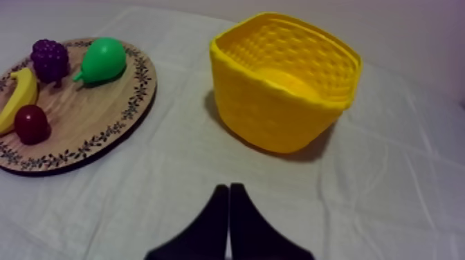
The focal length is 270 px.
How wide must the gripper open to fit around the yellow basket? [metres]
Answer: 0.163 m
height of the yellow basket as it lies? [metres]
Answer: 0.107 m
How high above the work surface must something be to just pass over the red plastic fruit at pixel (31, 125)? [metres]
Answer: 0.043 m
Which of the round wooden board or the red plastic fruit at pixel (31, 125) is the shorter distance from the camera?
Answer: The red plastic fruit
